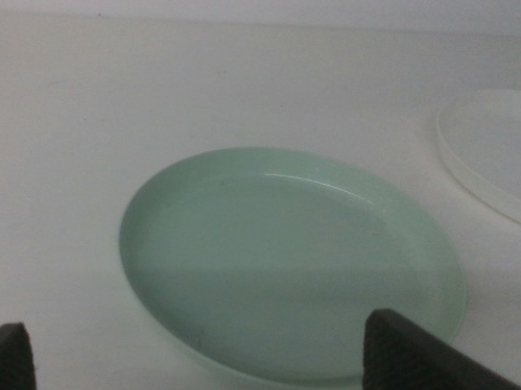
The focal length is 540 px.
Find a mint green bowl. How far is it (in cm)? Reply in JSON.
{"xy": [275, 244], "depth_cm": 31.6}
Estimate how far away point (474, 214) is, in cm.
35.3
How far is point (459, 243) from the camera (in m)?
0.329
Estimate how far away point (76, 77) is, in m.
0.473
